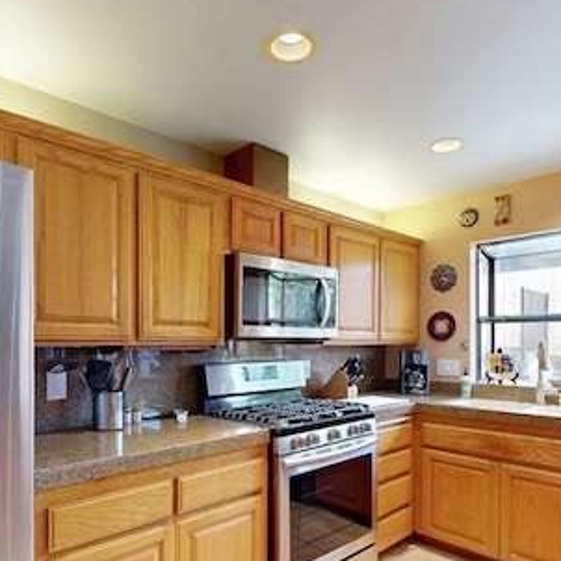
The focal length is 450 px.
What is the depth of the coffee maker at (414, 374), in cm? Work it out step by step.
Opposite edges: (414, 348), (414, 395)
Physical size ≈ 35.3 cm
Size in pixels = 395 - 348 = 47 px
Distance = focal length * physical size / size in pixels = 450 * 35.3 / 47 = 338.0 cm
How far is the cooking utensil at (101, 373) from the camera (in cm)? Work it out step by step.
Opposite edges: (97, 357), (97, 393)
Physical size ≈ 16.2 cm
Size in pixels = 393 - 357 = 36 px
Distance = focal length * physical size / size in pixels = 450 * 16.2 / 36 = 202.5 cm
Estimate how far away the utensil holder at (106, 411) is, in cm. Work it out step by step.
Opposite edges: (108, 390), (108, 431)
Physical size ≈ 18.2 cm
Size in pixels = 431 - 390 = 41 px
Distance = focal length * physical size / size in pixels = 450 * 18.2 / 41 = 199.8 cm
